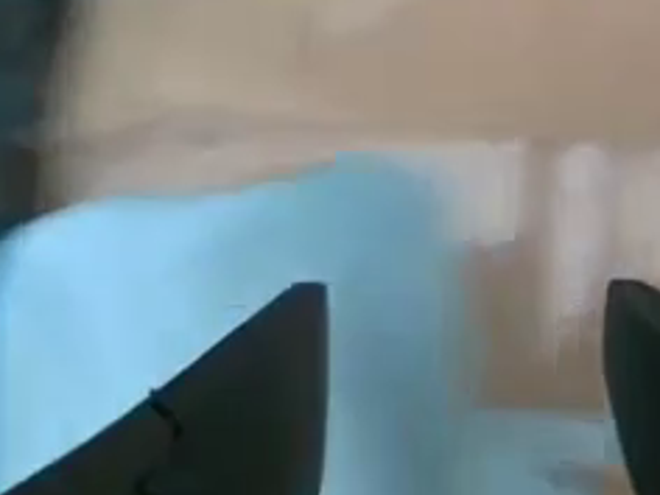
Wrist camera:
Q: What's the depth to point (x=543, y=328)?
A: About 7.2 in.
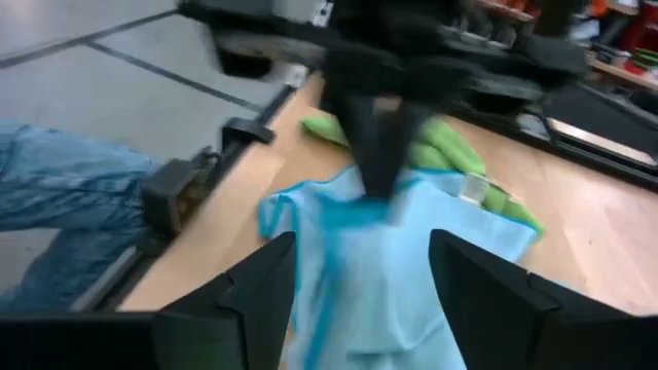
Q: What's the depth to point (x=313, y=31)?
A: About 6.5 in.
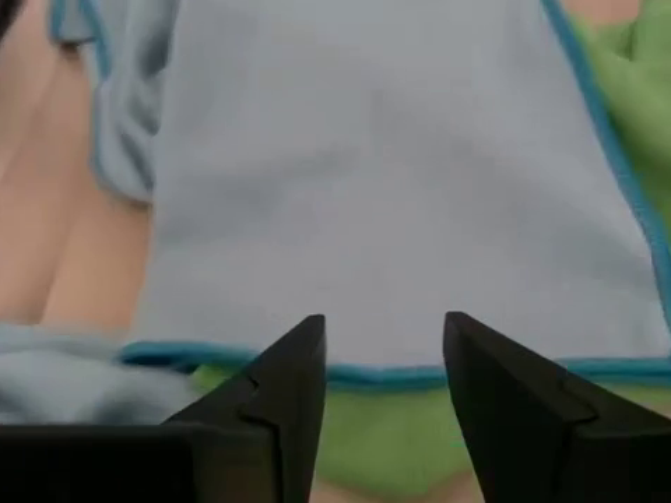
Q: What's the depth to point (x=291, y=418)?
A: About 2.6 in.
